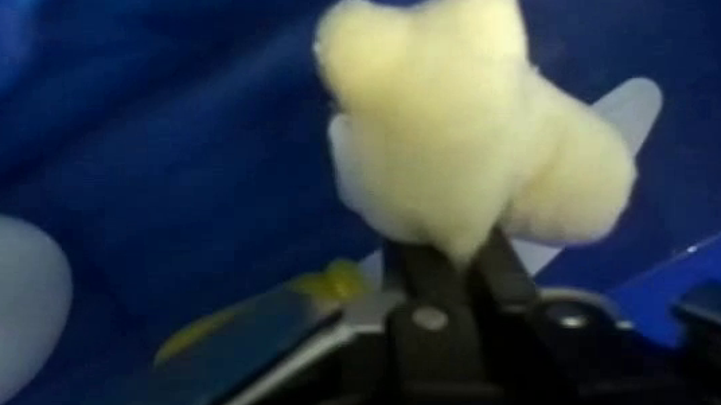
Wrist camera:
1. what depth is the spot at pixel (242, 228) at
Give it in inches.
About 8.8 inches
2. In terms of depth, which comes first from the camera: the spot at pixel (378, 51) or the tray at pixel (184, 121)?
The spot at pixel (378, 51)
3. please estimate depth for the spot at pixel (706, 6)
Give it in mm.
About 216 millimeters
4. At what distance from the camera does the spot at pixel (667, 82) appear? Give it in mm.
About 219 millimeters
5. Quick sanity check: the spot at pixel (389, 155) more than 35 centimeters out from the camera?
No
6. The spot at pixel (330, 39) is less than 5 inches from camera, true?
No
